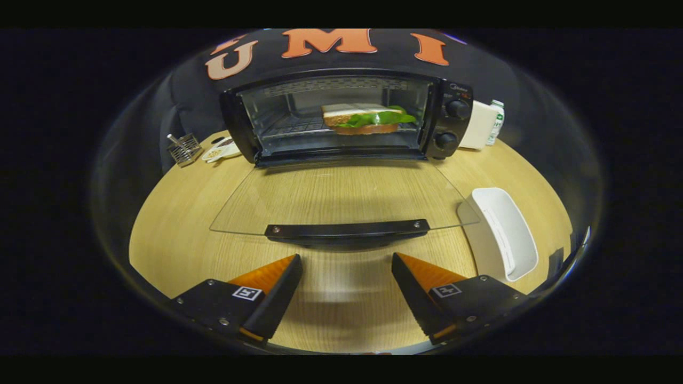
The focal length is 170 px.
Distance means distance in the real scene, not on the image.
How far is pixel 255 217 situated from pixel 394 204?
182mm

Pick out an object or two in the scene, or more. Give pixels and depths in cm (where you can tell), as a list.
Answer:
- pale wood-grain tabletop (176, 213)
- small wire basket (184, 149)
- wire rack (299, 125)
- white rectangular tray (507, 235)
- white dish (221, 151): 35.4 cm
- black door handle (347, 230): 14.8 cm

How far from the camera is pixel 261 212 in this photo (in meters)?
0.210

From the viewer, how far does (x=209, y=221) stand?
19.9 centimetres

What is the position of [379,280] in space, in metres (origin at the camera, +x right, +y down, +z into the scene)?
(0.033, 0.093, 0.154)

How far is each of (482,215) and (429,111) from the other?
17.4cm

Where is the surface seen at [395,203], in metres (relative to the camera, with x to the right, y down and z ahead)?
(0.063, 0.007, 0.220)

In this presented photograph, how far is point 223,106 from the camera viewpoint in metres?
0.163

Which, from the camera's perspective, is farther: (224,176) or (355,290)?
(224,176)

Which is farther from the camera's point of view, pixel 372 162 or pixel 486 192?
pixel 372 162

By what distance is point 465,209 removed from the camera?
0.185m

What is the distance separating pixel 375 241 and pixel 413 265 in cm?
4.2

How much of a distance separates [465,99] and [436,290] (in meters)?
0.260

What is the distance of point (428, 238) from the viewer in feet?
0.610

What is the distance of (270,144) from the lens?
0.885ft

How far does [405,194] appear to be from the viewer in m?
0.231

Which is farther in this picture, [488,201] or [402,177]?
[402,177]

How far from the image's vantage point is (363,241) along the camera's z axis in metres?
0.149
